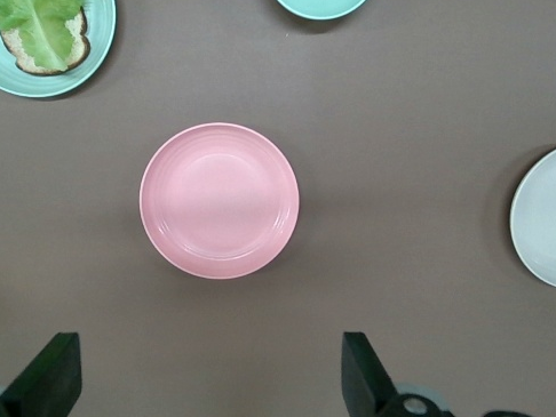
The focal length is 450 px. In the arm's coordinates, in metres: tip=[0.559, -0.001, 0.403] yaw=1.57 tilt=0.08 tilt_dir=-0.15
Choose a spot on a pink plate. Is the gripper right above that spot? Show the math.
Pink plate: at (220, 186)
Spot straight below the gripper: (236, 170)
Offset right in the picture ≈ -0.021 m
Offset up in the picture ≈ -0.020 m
Picture right, in the arm's axes = (cos(yaw), sin(yaw)) = (cos(1.57), sin(1.57)) = (0.001, 1.000)
Picture up, in the arm's axes = (-sin(yaw), cos(yaw)) = (-1.000, 0.001)
Move = offset right × picture right + offset up × picture up = -0.021 × (0.001, 1.000) + (-0.020) × (-1.000, 0.001) = (0.020, -0.021) m
New position = tip + move = (0.559, -0.001) + (0.020, -0.021) = (0.579, -0.022) m
Length of the move = √(0.020² + (-0.021)²) = 0.029 m
Lined up (within 0.02 m)? 0.029 ≥ 0.02, so no
